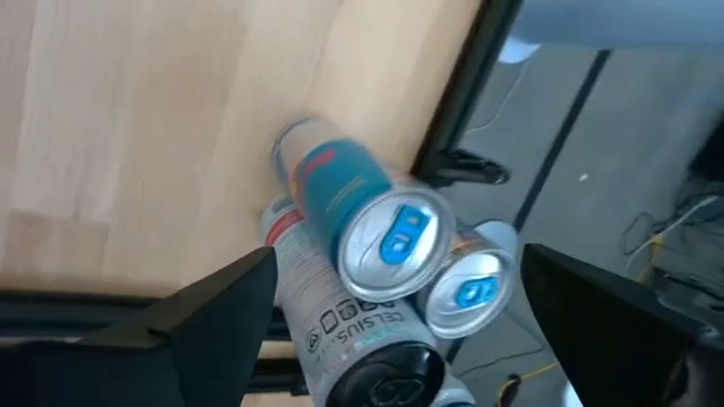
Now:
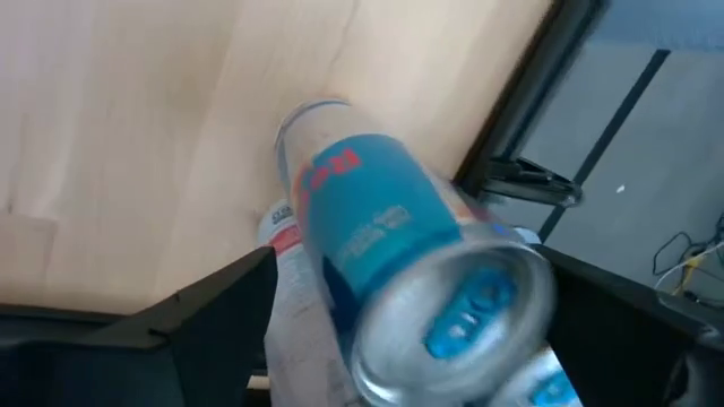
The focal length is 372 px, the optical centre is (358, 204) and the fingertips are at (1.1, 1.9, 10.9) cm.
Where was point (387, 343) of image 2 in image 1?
[358, 260]
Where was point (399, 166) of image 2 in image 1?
[358, 155]
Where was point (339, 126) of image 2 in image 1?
[319, 134]
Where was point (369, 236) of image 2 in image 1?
[342, 196]
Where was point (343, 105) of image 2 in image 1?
[320, 119]
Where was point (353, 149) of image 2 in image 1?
[330, 148]
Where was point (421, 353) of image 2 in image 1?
[379, 262]
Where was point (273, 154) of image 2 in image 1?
[270, 161]
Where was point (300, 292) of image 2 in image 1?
[299, 253]
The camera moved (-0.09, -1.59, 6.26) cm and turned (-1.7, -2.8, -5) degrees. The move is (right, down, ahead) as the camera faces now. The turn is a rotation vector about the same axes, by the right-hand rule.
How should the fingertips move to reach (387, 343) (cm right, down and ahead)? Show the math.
In image 1: (358, 260)
Lens distortion: small
Without the rotation = (358, 260) rotated by (1.7, 2.8, 5) degrees = (372, 249)
Shift in y = 249 - 343 = -94 px
Pixels from centre = 249 - 204 = 45 px
Depth = (focal length * move down - pixels from centre * move ahead) / shift = (372 * (-1.59) - 45 * 6.26) / (-94) = (-591.48 - 281.7) / (-94) = -873.18 / (-94) = 9.3 cm
Right of the camera = (x - centre x) * depth / focal length = (387 - 358) * 9.3 / 372 = 0.7 cm
Down from the camera = (y - centre y) * depth / focal length = (343 - 204) * 9.3 / 372 = 3.5 cm
Offset = (right, down, depth) - fingertips = (0.7, 3.5, 9.3) - (1.1, 1.9, 10.9) = (-0.4, 1.6, -1.6) cm
Would closing now pinch that exact spot? yes
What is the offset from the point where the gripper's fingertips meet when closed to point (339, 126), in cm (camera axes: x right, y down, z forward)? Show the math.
In image 1: (319, 134)
Lens distortion: small
Without the rotation = (319, 134) rotated by (1.7, 2.8, 5) degrees = (344, 120)
Shift in y = 120 - 126 = -6 px, too small to triangulate
Estimated depth ≈ 15.1 cm
Right of the camera = (x - centre x) * depth / focal length = (339 - 358) * 15.1 / 372 = -0.8 cm
Down from the camera = (y - centre y) * depth / focal length = (126 - 204) * 15.1 / 372 = -3.2 cm
Offset = (right, down, depth) - fingertips = (-0.8, -3.2, 15.1) - (1.1, 1.9, 10.9) = (-1.9, -5.1, 4.2) cm
Would closing now pinch that exact spot? no
